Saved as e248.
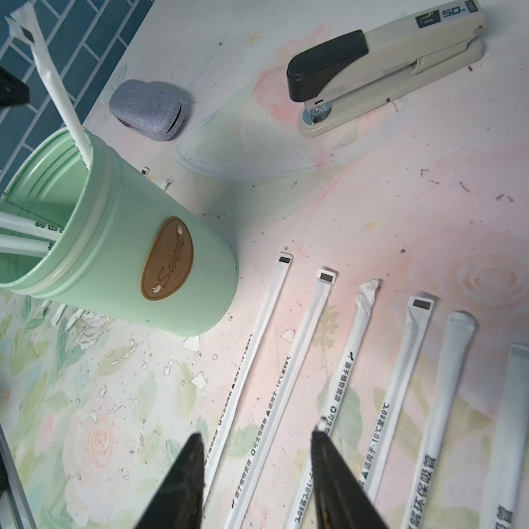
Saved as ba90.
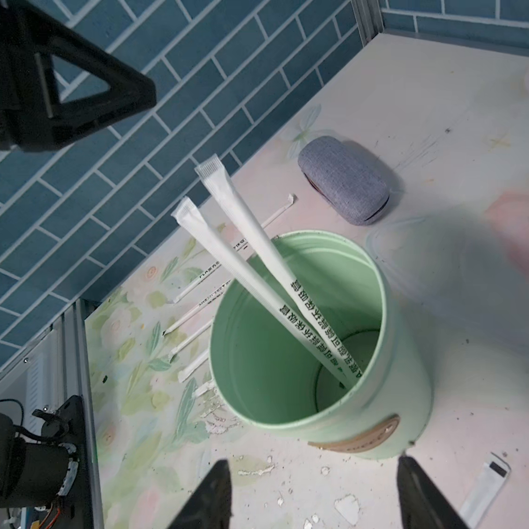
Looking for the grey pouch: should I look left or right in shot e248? left
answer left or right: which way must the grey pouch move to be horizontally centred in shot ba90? left
